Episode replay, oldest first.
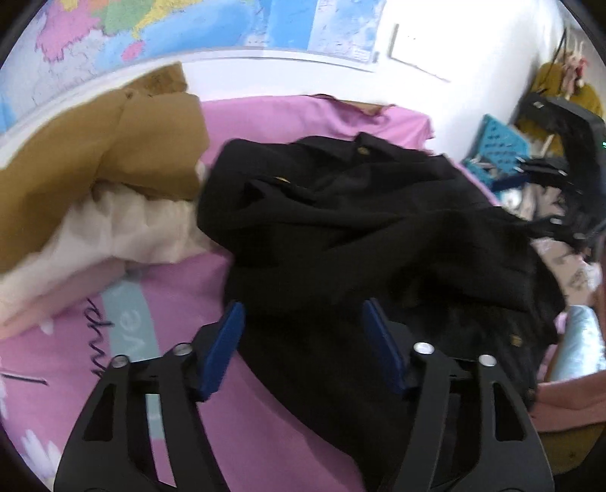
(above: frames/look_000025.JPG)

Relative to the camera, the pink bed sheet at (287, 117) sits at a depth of 0.364m.
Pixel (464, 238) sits 0.146m from the camera.
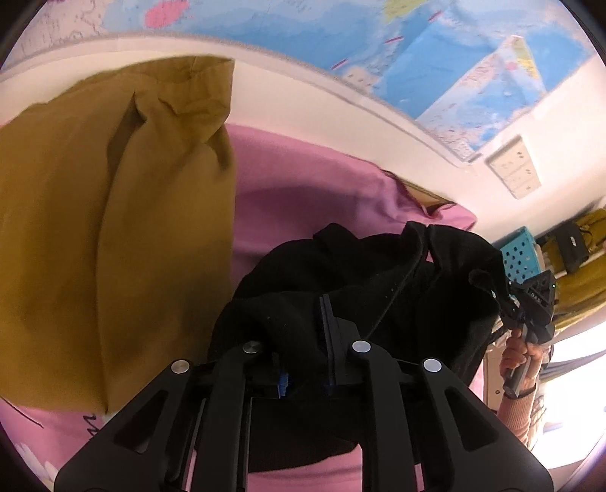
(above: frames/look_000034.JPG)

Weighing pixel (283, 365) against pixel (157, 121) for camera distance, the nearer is pixel (283, 365).
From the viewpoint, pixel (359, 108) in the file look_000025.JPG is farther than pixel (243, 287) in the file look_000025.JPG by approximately 0.210m.
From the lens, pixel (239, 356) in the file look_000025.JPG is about 0.153m away.
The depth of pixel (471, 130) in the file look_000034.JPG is 0.222m.
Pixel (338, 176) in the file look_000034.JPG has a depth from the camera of 0.286m.
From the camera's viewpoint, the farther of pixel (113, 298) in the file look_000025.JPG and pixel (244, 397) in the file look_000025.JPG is pixel (113, 298) in the file look_000025.JPG.
